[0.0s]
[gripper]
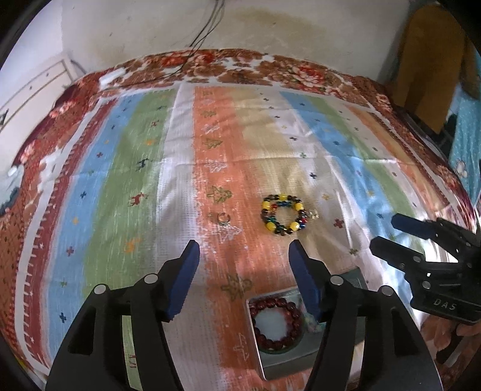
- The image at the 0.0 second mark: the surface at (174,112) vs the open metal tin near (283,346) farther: surface at (174,112)
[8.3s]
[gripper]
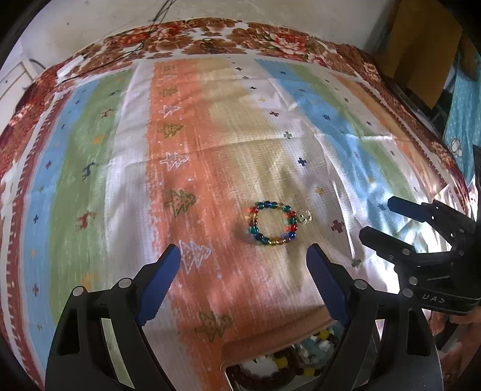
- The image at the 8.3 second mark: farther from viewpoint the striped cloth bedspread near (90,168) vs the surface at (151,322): striped cloth bedspread near (90,168)
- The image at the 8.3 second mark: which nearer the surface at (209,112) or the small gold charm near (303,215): small gold charm near (303,215)
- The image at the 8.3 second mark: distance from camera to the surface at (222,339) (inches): 5.9
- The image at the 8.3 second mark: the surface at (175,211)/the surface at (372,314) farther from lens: surface at (175,211)
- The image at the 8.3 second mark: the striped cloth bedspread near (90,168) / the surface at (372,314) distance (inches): 13.6
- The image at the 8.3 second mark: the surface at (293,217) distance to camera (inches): 9.1
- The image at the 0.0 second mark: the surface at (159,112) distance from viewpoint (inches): 17.1
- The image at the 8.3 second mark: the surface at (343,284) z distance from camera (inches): 2.8
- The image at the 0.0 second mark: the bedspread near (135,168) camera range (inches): 12.1
